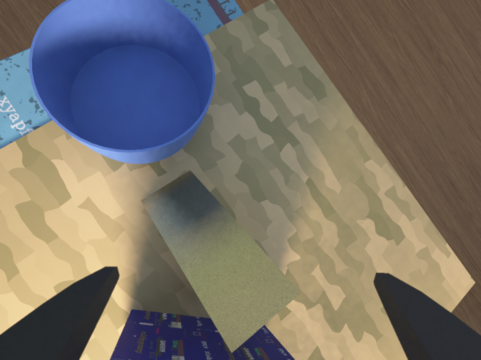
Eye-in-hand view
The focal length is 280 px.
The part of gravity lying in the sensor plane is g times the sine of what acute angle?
16°

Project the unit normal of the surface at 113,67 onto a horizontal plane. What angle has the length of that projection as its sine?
0°

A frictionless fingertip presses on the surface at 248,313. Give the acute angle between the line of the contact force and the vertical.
43°

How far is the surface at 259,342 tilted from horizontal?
90°

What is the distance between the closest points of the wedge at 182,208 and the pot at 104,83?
0.02 m

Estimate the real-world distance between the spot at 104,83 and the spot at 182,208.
0.13 m

